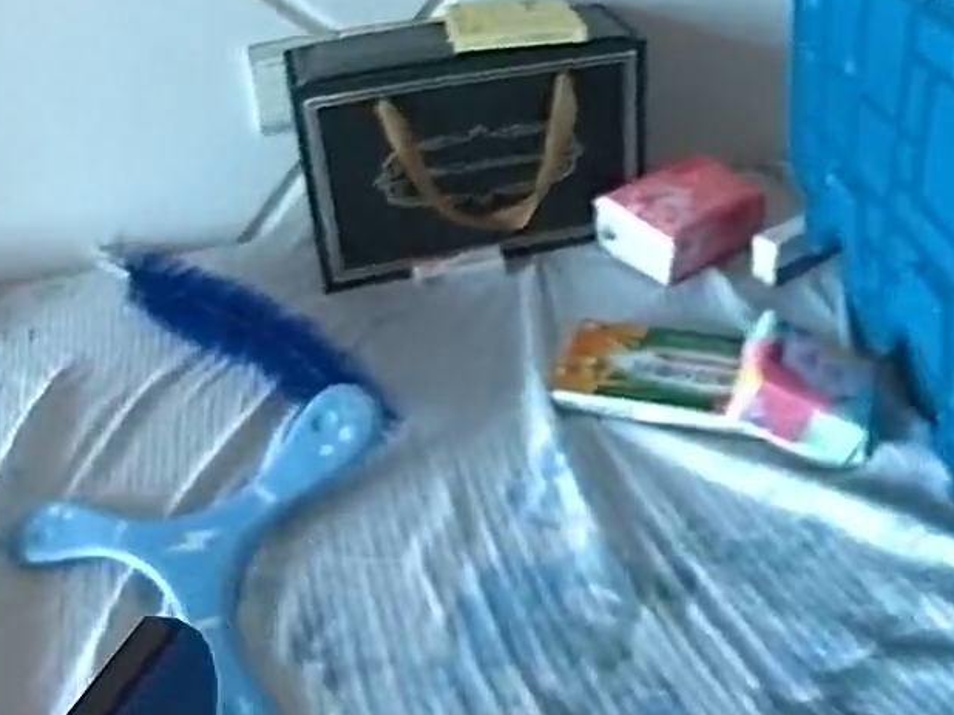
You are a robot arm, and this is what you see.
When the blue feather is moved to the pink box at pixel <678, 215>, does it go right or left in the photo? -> Right.
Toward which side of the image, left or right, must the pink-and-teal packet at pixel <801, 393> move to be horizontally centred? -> Left.
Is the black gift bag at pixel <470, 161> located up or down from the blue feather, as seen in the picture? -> Up.
